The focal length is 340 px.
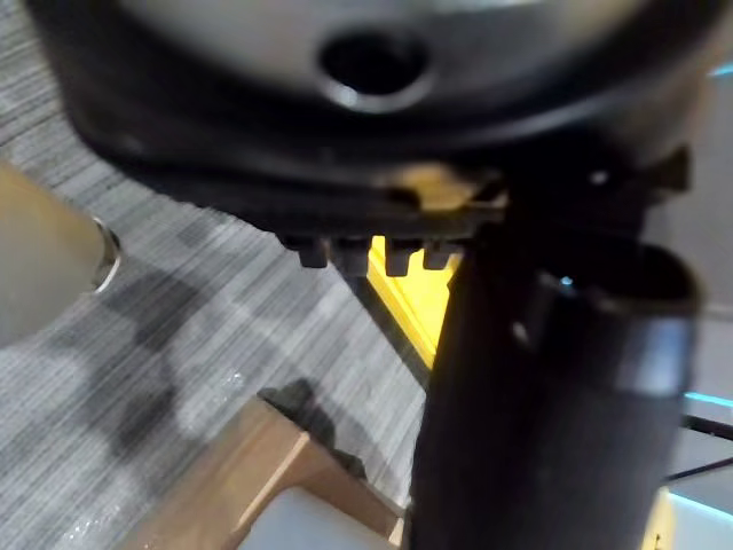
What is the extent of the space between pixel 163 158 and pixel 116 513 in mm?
782

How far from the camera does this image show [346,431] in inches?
35.55

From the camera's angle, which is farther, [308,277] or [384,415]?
[384,415]

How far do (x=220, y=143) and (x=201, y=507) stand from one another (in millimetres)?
644

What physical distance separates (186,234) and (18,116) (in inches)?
9.72

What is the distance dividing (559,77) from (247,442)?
641 millimetres

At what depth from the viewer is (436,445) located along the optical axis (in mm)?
62

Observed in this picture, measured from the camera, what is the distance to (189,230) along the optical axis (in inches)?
23.19

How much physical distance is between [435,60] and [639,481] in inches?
2.34

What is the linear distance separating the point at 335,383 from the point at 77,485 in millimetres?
491

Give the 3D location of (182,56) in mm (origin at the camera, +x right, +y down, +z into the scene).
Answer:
(-24, -29, 41)

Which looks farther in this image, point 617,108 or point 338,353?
point 338,353

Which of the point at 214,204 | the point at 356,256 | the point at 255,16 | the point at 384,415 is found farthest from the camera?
the point at 384,415

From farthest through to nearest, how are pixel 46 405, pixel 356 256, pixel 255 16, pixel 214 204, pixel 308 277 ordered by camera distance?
pixel 308 277
pixel 46 405
pixel 356 256
pixel 214 204
pixel 255 16

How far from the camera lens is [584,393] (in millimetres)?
45

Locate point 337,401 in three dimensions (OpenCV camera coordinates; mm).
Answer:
(-110, 271, 867)

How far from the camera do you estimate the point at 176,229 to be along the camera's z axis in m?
0.576

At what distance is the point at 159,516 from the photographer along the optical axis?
21.93 inches

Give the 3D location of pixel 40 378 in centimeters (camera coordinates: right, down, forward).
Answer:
(-49.3, 12.1, 49.1)

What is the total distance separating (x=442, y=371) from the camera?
0.063 metres

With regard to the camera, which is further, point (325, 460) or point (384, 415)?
point (384, 415)

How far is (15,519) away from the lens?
487 mm

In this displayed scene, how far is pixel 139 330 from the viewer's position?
56.3 cm
